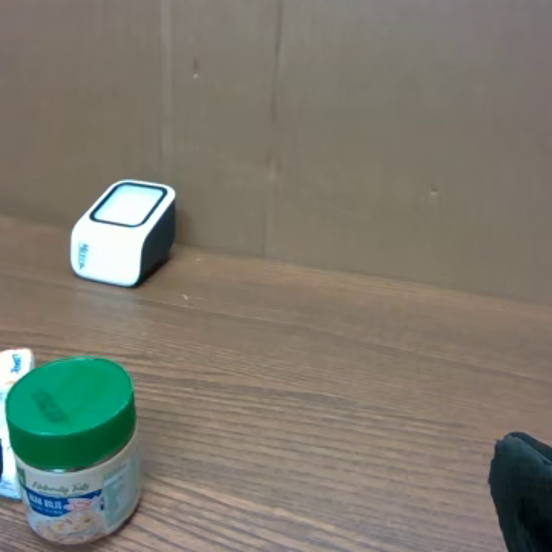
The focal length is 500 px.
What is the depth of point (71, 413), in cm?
25.0
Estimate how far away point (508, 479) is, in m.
0.089
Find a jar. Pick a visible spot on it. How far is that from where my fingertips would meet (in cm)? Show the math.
Where the fingertips would meet: at (255, 456), depth ≈ 9.5 cm
Jar: at (71, 399), depth ≈ 26.0 cm
Forward = object depth - fingertip depth = 26.0 - 9.5 = 16.5 cm
Right of the fingertips ≈ -9.7 cm
Down from the fingertips ≈ 3.1 cm
Total distance = √(forward² + right² + down²) = √(16.5² + (-9.7)² + 3.1²) = 19.4 cm
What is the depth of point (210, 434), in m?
0.357
